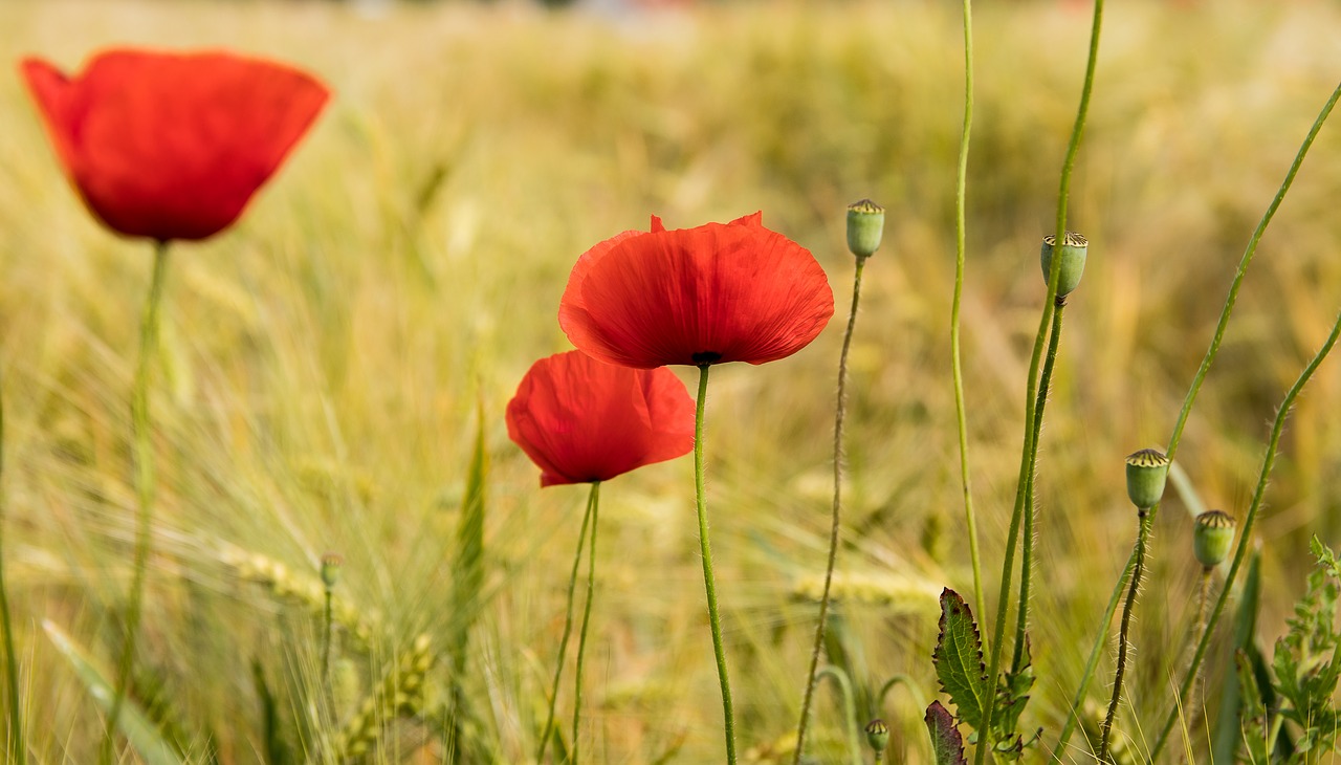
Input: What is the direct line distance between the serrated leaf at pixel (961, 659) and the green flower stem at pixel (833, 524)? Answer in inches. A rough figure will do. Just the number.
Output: 2
